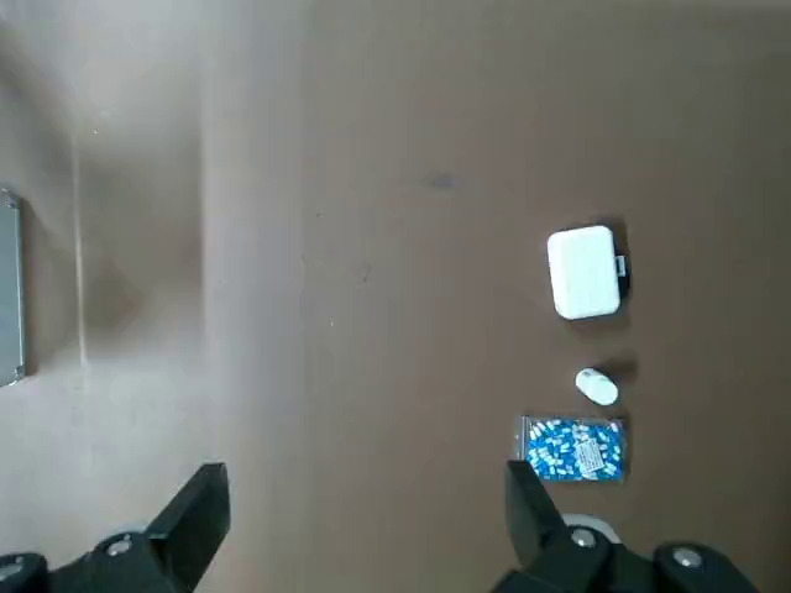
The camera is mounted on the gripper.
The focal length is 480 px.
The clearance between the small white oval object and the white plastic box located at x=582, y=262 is 7.1 centimeters.
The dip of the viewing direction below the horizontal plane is 85°.
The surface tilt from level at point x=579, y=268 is 2°.
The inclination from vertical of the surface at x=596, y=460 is 88°.
